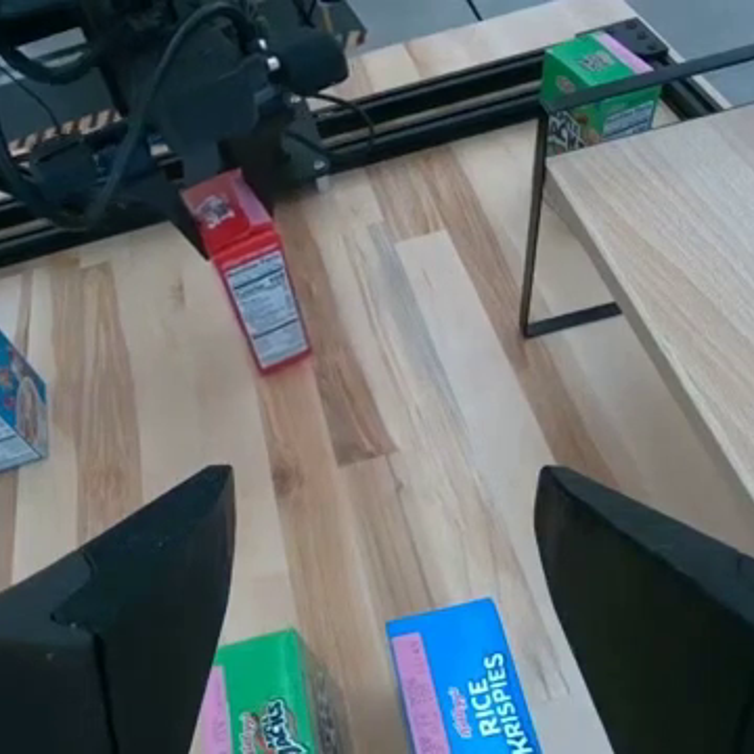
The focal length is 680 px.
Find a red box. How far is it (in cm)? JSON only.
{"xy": [241, 239], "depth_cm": 40.6}
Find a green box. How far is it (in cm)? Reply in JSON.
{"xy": [585, 61], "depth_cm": 44.4}
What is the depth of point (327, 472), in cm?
43.9
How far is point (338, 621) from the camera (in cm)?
38.1
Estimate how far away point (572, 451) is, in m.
0.42
